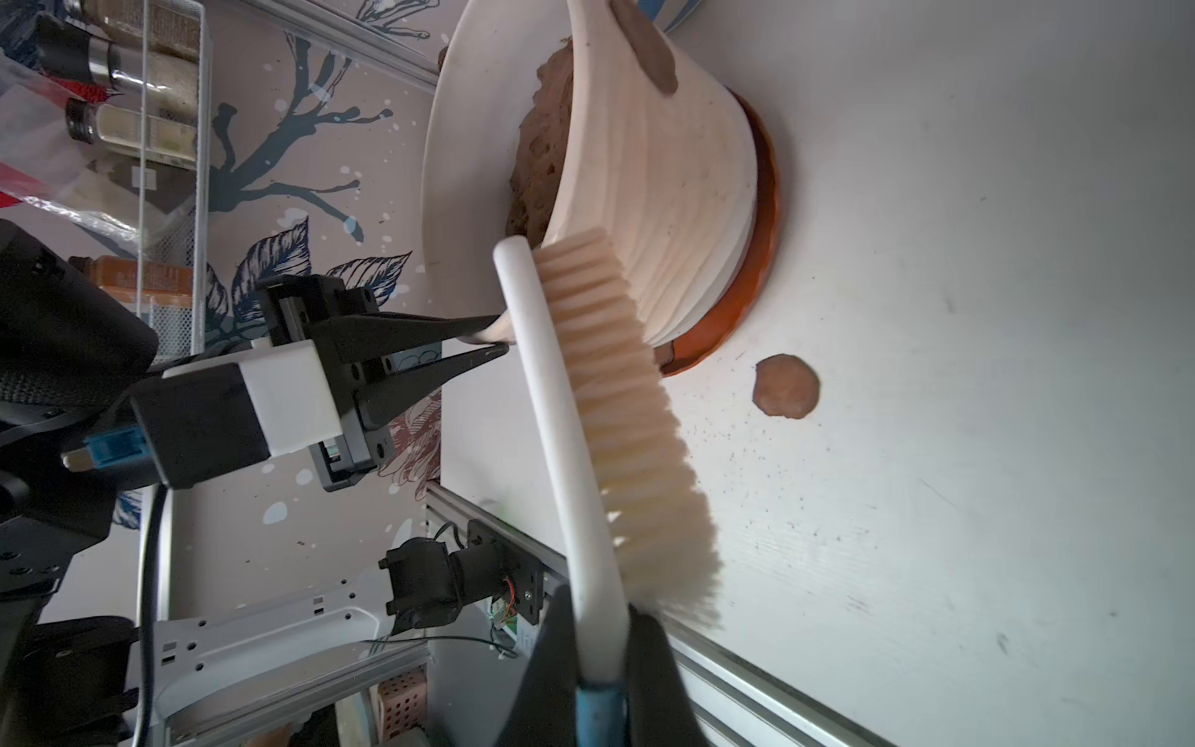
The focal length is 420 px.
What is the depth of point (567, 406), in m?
0.087
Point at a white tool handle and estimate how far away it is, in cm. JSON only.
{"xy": [599, 600], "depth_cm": 7.6}
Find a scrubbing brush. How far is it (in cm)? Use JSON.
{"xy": [632, 507], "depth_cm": 8.8}
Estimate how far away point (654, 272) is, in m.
0.224
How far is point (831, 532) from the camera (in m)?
0.261
